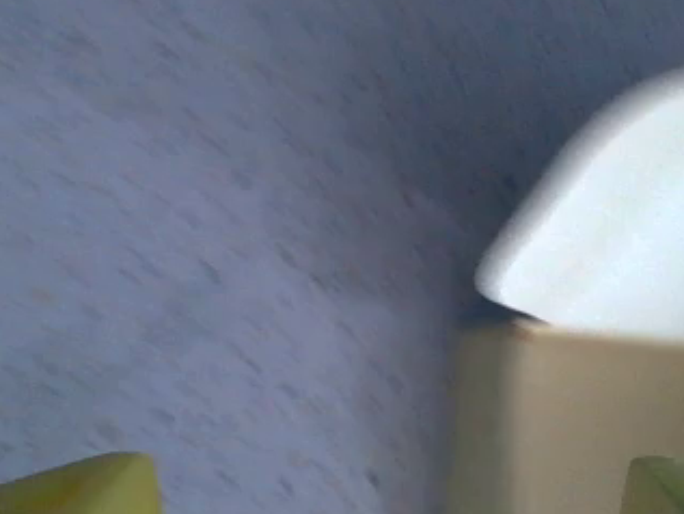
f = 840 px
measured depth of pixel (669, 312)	0.236 metres
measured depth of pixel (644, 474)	0.087 metres
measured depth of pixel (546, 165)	0.290 metres
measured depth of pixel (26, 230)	0.216 metres
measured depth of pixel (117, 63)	0.227 metres
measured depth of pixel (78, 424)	0.221 metres
